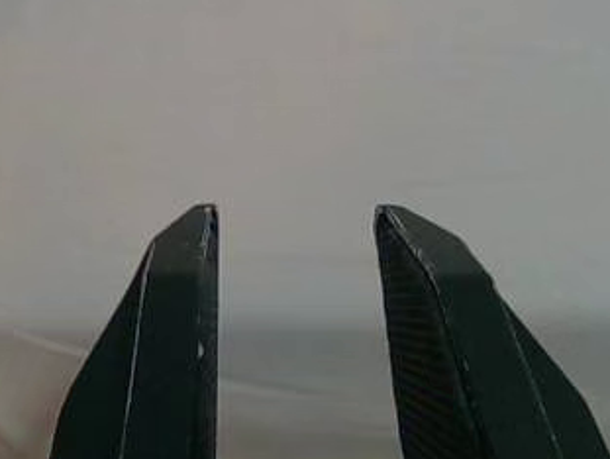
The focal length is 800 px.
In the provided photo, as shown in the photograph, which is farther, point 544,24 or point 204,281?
point 544,24

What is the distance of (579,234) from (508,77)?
54 millimetres

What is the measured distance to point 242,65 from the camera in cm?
24.9

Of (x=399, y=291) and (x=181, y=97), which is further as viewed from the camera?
(x=181, y=97)

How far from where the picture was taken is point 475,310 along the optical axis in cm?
8.5

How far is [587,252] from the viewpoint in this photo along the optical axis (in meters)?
0.224

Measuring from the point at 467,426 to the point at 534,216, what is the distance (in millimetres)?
158

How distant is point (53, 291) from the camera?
0.218 meters

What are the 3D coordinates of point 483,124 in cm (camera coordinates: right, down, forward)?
(5.2, -3.1, 23.9)

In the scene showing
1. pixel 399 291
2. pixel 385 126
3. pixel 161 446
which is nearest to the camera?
pixel 161 446

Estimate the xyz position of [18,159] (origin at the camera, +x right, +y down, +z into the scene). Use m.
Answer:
(-0.085, -0.020, 0.232)

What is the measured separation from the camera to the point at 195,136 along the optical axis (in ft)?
0.775

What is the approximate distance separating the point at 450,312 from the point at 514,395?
0.035ft

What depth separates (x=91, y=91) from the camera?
0.801ft

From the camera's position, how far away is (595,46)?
10.05 inches

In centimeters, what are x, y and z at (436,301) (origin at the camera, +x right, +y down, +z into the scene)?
(1.3, 0.7, 8.7)

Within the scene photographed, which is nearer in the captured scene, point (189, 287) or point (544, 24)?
point (189, 287)

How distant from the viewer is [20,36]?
0.834 feet

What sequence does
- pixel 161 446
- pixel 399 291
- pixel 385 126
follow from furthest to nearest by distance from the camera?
pixel 385 126 → pixel 399 291 → pixel 161 446

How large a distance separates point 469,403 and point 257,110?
17.4cm

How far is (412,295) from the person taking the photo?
0.308 feet

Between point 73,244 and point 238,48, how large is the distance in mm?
82
